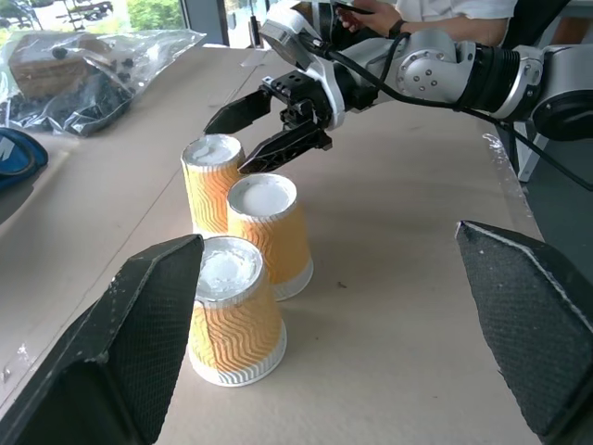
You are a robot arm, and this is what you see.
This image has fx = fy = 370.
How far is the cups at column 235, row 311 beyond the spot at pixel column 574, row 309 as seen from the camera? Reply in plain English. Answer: Just about 14.5cm.
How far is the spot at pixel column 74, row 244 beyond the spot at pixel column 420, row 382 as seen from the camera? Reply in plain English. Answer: Just about 11.8cm.
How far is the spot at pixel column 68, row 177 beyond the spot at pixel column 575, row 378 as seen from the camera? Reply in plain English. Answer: Just about 38.3cm.
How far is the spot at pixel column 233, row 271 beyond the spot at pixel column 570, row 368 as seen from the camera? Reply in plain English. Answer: Just about 15.5cm.
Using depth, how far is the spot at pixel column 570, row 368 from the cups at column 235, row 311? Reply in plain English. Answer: Estimated: 16.7cm.
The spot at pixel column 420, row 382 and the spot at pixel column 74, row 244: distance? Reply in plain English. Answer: They're about 33.6cm apart.
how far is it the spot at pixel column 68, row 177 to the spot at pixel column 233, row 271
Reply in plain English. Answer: About 34.5cm, straight-line.
